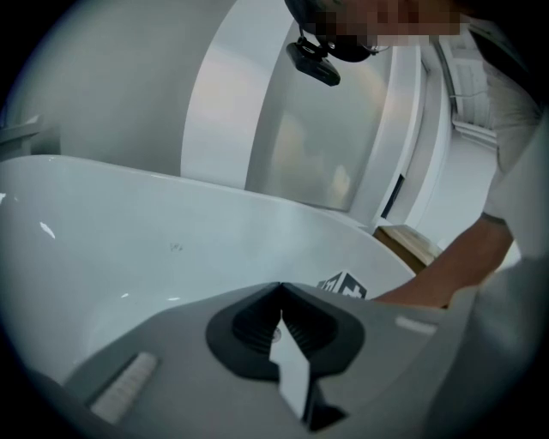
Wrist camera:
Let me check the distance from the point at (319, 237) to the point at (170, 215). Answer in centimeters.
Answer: Approximately 48.8 cm
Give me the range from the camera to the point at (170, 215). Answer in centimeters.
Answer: Approximately 30.9 cm
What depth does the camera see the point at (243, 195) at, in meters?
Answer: Approximately 0.384 m
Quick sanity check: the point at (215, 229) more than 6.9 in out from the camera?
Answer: Yes
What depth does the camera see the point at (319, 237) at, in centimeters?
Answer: Approximately 45.2 cm
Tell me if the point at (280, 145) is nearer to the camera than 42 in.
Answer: Yes
